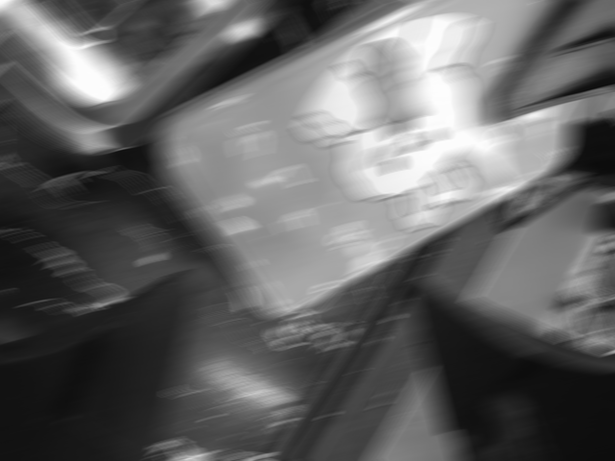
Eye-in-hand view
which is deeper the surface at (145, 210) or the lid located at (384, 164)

surface at (145, 210)

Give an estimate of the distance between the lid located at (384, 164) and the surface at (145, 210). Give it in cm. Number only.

12.7

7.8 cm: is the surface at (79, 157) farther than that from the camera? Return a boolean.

True

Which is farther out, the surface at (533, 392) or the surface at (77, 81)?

surface at (77, 81)

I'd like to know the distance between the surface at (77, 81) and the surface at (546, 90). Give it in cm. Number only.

21.5

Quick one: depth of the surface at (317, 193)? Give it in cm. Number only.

16.7

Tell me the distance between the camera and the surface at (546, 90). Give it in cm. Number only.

17.4

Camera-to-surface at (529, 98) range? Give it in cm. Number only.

17.5

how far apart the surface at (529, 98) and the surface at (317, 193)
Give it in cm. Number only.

11.1

